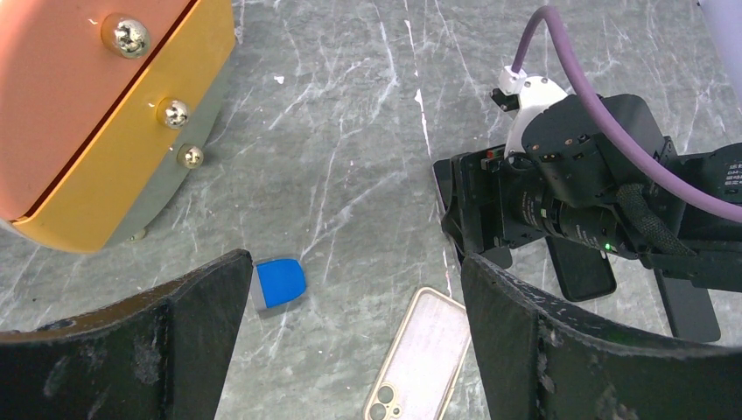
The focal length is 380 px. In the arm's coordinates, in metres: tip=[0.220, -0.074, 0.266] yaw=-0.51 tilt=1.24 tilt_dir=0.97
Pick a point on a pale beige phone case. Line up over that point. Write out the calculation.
Pale beige phone case: pixel (413, 387)
Where the gripper would land: (300, 309)
Error right in the picture ≈ 0.119 m
Error up in the picture ≈ -0.075 m
Picture right, in the arm's axes = (cos(yaw), sin(yaw)) = (cos(-0.51), sin(-0.51)) = (0.873, -0.488)
Picture up, in the arm's axes = (-sin(yaw), cos(yaw)) = (0.488, 0.873)
Move = error right * picture right + error up * picture up = 0.119 * (0.873, -0.488) + (-0.075) * (0.488, 0.873) = (0.067, -0.124) m
New position = tip + move = (0.220, -0.074) + (0.067, -0.124) = (0.287, -0.198) m
Distance to move = sqrt(0.067^2 + (-0.124)^2) = 0.141 m
Already lined up (within 0.02 m)? 0.141 >= 0.02, so no
